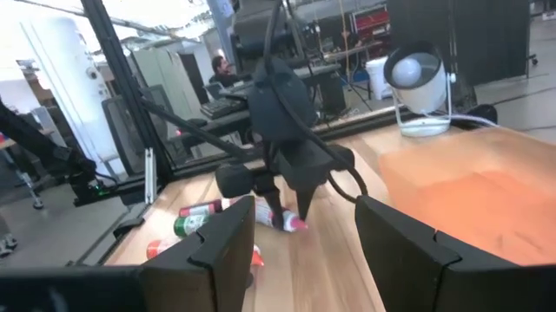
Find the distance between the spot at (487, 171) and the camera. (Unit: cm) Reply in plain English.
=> The spot at (487, 171) has a depth from the camera of 40.5 centimeters.
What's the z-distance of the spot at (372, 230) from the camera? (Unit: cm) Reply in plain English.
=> The depth of the spot at (372, 230) is 9.1 centimeters.
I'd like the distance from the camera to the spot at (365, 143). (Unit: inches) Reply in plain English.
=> Looking through the camera, the spot at (365, 143) is about 26.5 inches away.
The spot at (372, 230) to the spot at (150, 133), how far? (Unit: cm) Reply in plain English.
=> The distance from the spot at (372, 230) to the spot at (150, 133) is 74.0 centimeters.
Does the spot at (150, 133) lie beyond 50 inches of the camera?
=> No.
